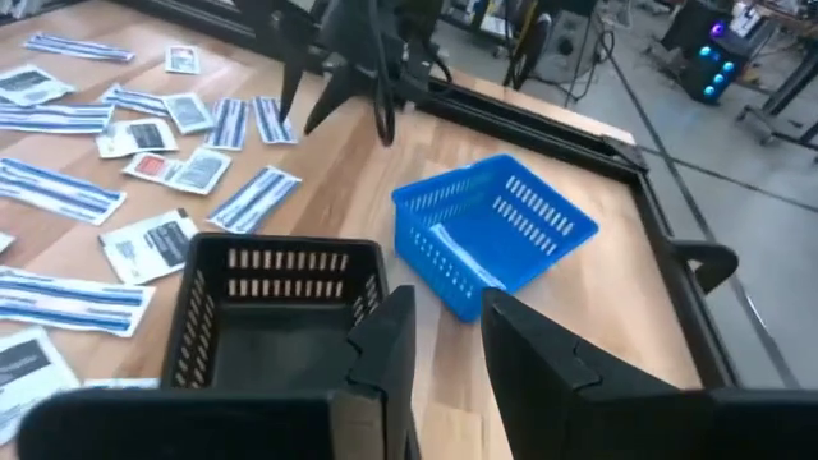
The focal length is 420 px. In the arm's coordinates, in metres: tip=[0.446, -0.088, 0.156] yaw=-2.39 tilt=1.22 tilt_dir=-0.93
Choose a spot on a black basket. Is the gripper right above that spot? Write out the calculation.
Black basket: pixel (276, 307)
Spot straight below the gripper: below the image
Gap right in the image ≈ -0.056 m
Gap up in the image ≈ 0.107 m
Image right, in the arm's axes = (cos(yaw), sin(yaw)) = (cos(-2.39), sin(-2.39)) = (-0.731, -0.683)
Image up, in the arm's axes = (-sin(yaw), cos(yaw)) = (0.683, -0.731)
Move = gap right · image right + gap up · image up = -0.056 · (-0.731, -0.683) + 0.107 · (0.683, -0.731) = (0.114, -0.040) m
Target = tip + move = (0.446, -0.088) + (0.114, -0.040) = (0.560, -0.128) m
Distance to move = √(0.114² + (-0.040)²) = 0.121 m
Lined up (within 0.02 m)? 0.121 ≥ 0.02, so no
